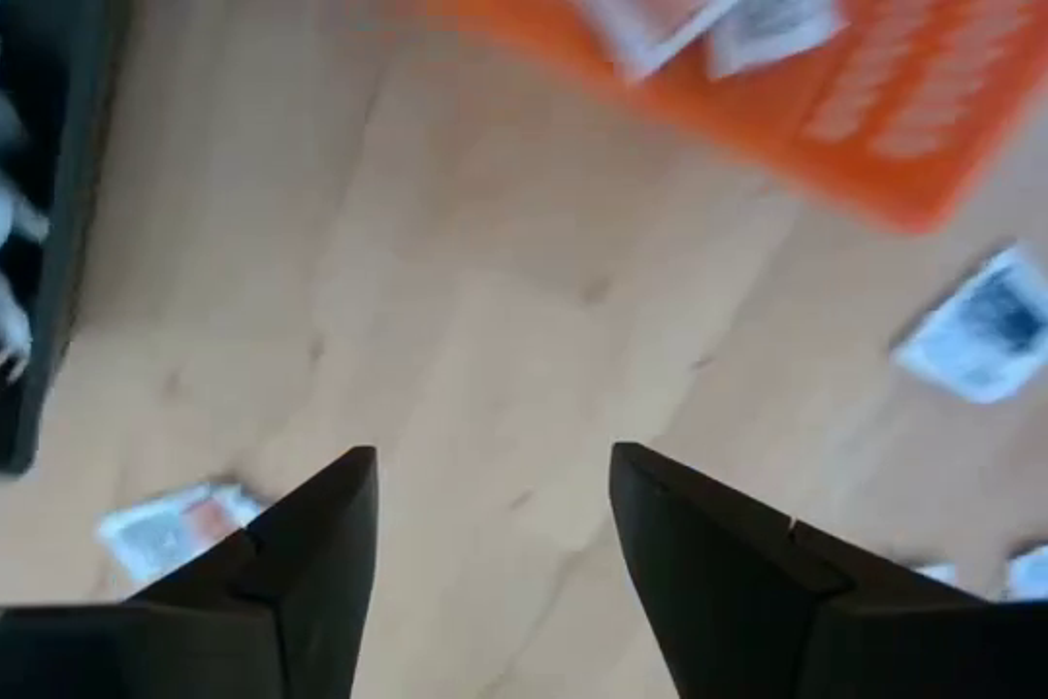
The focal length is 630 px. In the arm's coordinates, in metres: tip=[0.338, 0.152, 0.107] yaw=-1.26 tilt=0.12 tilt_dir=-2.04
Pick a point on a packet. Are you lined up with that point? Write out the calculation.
Packet: pixel (165, 529)
Spot straight below the gripper: (435, 276)
Offset right in the image ≈ -0.105 m
Offset up in the image ≈ -0.100 m
Image right, in the arm's axes = (cos(yaw), sin(yaw)) = (cos(-1.26), sin(-1.26)) = (0.306, -0.952)
Image up, in the arm's axes = (-sin(yaw), cos(yaw)) = (0.952, 0.306)
Move = offset right × image right + offset up × image up = -0.105 × (0.306, -0.952) + (-0.100) × (0.952, 0.306) = (-0.127, 0.069) m
New position = tip + move = (0.338, 0.152) + (-0.127, 0.069) = (0.211, 0.221) m
Distance to move = √((-0.127)² + 0.069²) = 0.145 m
Lined up (within 0.02 m)? 0.145 ≥ 0.02, so no
